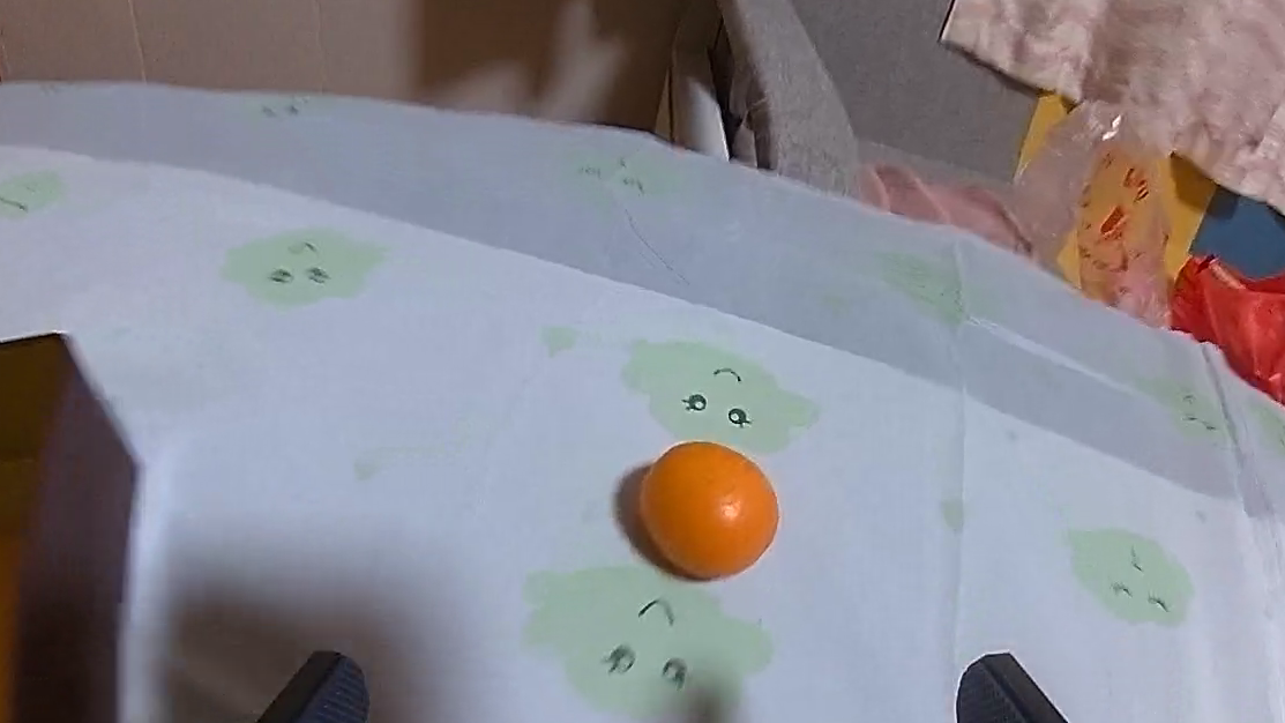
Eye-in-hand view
Q: I'm curious how wide the orange at pixel (708, 499) is.
A: 3.8 centimetres
